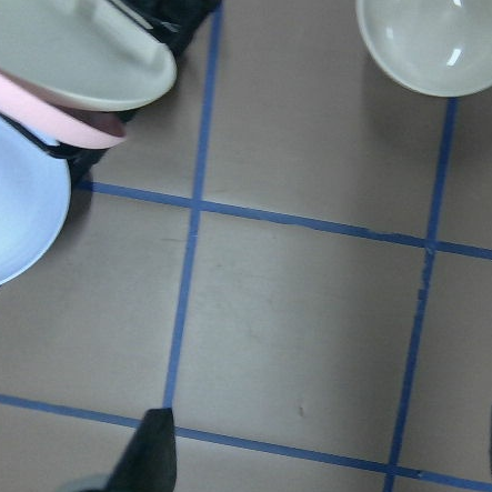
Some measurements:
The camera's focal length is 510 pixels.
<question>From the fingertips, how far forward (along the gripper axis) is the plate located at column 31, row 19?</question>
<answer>29.7 centimetres</answer>
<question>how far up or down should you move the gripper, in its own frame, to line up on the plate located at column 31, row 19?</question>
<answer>Up: 20.5 centimetres</answer>
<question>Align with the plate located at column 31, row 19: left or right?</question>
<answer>Left</answer>
